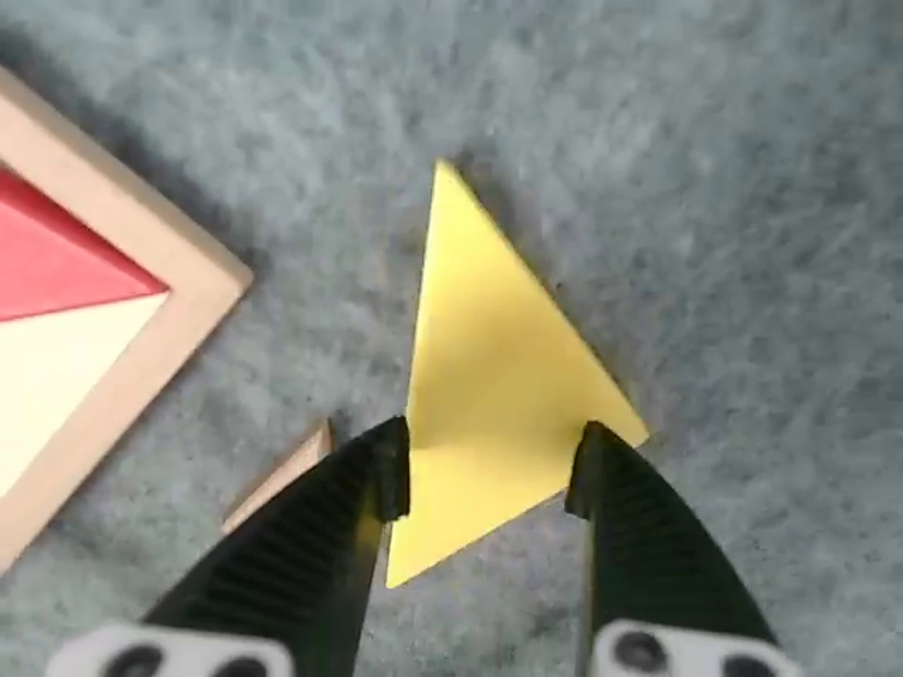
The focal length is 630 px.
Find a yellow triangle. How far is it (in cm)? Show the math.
Location: (505, 391)
Opposite edges: (413, 374), (626, 399)
Size in the image = √((626 − 413)² + (399 − 374)²) = 214 px
Physical size ≈ 4.3 cm
Distance = focal length × physical size / size in the image = 630 × 4.3 / 214 = 12.7 cm
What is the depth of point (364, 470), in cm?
10.8
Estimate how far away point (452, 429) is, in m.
0.13
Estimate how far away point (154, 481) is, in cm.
14.2
